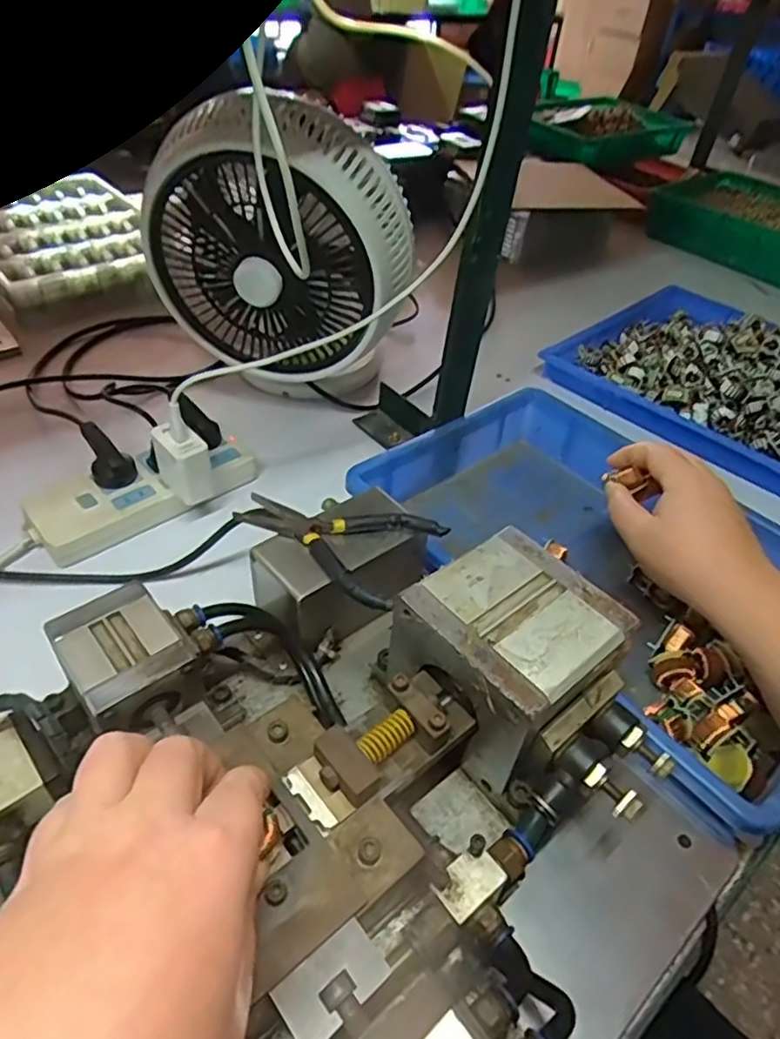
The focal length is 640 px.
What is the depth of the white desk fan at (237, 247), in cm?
59.9
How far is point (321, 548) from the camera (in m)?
0.391
